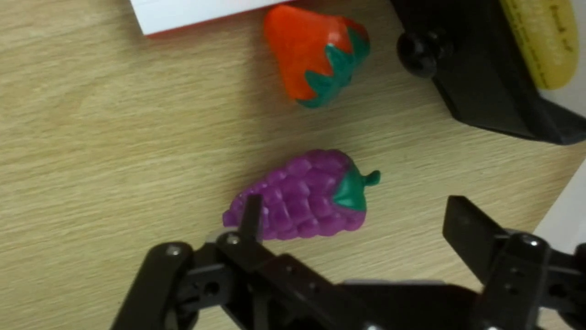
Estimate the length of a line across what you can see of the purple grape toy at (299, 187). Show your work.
Real span: about 4.2 cm
Edge pixels: (297, 156), (304, 238)
Span in pixels = sqrt((304 - 297)^2 + (238 - 156)^2) = 82 px
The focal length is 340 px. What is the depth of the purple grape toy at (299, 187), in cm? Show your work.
Depth = focal length * real span / span in pixels = 340 * 4.2 / 82 = 17.4 cm
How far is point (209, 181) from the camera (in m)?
0.19
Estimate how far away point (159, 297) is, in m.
0.09
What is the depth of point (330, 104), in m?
0.19
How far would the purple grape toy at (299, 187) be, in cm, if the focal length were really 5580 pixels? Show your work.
Depth = focal length * real span / span in pixels = 5580 * 4.2 / 82 = 285.8 cm
